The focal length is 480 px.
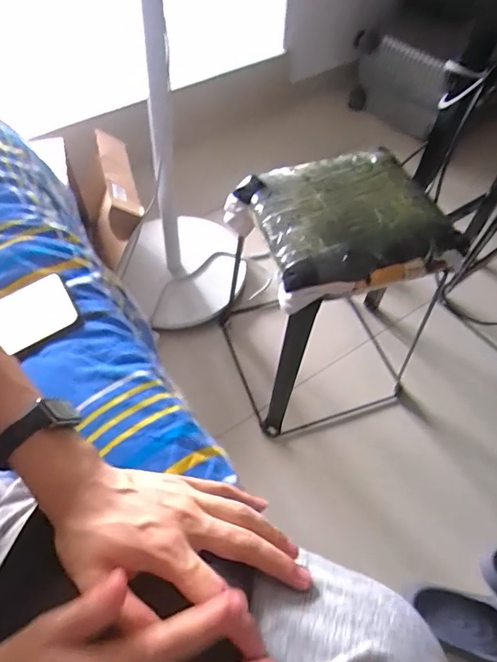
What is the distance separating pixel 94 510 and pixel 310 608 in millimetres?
155

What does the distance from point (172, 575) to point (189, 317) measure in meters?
0.863

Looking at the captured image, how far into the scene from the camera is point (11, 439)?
1.097ft

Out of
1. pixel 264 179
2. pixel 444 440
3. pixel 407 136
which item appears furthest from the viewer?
pixel 407 136

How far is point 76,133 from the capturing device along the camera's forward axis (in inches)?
47.54

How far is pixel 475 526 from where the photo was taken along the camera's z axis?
932 millimetres

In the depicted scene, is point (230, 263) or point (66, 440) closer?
point (66, 440)

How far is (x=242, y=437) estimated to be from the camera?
1027 millimetres

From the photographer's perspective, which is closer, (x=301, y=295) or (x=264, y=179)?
(x=301, y=295)

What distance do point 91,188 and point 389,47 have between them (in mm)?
942

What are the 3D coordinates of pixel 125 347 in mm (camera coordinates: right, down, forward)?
(-140, 18, 539)

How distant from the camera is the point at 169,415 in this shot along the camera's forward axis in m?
0.496

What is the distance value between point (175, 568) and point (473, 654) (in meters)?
0.761

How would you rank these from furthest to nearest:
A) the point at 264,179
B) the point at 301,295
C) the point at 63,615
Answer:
1. the point at 264,179
2. the point at 301,295
3. the point at 63,615

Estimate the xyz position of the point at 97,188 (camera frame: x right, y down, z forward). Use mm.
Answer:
(-379, -358, 1191)

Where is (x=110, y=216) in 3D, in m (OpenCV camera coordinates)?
(-0.289, -0.241, 0.999)

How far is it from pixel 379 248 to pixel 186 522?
52.9 cm

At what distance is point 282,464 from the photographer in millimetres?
1005

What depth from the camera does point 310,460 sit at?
39.70 inches

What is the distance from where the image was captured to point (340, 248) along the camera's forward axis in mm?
691

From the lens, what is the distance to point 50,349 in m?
0.517

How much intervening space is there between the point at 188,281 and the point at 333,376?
1.378 feet

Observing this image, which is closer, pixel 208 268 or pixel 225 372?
pixel 225 372
